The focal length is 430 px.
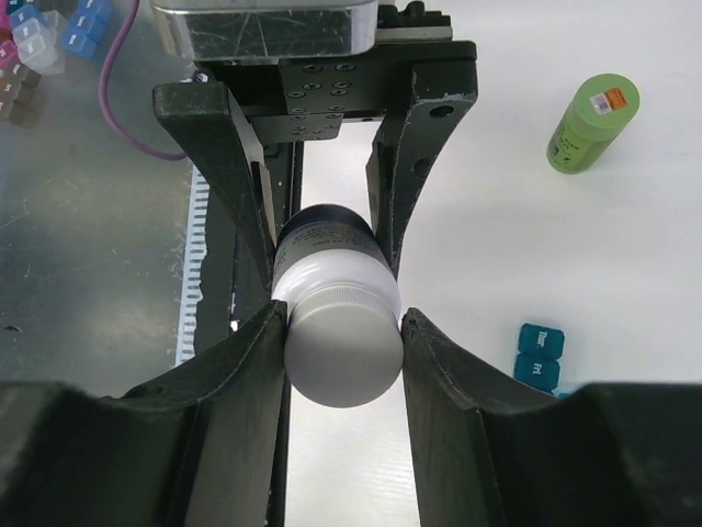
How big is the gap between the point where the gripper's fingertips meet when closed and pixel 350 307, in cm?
1.9

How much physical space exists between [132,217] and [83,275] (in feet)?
0.32

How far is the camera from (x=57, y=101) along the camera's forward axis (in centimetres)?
61.3

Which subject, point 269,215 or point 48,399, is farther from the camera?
point 269,215

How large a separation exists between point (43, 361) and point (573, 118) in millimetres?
664

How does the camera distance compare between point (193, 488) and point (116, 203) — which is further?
point (116, 203)

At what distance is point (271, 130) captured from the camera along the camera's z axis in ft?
0.63

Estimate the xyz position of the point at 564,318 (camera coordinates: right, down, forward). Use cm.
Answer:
(21.2, 5.6, 42.7)

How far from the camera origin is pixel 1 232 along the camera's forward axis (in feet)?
1.96

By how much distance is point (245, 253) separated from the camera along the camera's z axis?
0.51 meters

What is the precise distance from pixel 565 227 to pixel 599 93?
5.41 inches

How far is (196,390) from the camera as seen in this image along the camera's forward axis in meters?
0.07

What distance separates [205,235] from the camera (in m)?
0.52

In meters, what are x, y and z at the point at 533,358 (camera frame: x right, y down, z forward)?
(0.173, 0.091, 0.408)

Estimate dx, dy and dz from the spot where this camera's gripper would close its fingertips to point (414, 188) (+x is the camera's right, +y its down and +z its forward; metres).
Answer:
(0.028, -0.048, 0.026)

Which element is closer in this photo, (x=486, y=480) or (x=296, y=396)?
(x=486, y=480)

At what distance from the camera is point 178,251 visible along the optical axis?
530 millimetres

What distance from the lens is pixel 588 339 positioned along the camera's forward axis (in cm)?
42.0

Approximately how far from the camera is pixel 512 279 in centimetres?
44.4

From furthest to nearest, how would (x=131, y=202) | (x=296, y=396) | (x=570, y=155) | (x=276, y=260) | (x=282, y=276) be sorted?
(x=131, y=202), (x=296, y=396), (x=570, y=155), (x=276, y=260), (x=282, y=276)

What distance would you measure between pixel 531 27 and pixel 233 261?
43.6 cm

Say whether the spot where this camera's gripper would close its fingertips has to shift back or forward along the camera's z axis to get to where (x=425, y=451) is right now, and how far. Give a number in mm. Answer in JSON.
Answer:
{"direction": "back", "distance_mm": 48}

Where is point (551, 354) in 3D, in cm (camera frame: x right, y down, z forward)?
(18.8, 8.6, 40.5)

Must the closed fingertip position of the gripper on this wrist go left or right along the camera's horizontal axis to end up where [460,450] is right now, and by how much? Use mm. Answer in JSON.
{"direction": "right", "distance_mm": 20}

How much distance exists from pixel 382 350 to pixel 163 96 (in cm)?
10.0

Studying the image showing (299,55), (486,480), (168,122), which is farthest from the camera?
(168,122)

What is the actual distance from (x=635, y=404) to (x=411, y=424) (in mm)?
99
